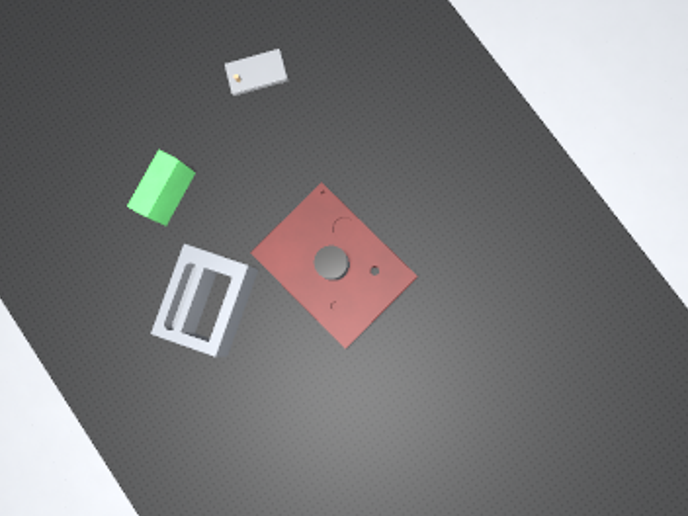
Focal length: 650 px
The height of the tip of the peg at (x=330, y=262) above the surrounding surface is 3.0 centimetres.
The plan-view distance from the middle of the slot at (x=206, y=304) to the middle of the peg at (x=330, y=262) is 17.0 centimetres.
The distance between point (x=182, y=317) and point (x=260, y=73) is 36.1 centimetres.
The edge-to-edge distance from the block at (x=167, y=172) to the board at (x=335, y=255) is 12.9 centimetres.
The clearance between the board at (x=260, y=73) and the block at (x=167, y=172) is 12.3 centimetres.
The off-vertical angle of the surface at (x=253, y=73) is 90 degrees.
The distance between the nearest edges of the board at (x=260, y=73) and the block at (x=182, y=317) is 22.6 centimetres.
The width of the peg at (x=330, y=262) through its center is 4.4 centimetres.
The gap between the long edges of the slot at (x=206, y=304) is 4.0 centimetres.
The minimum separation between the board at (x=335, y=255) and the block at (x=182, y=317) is 1.0 centimetres.
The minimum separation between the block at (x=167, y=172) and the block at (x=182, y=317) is 5.7 centimetres.
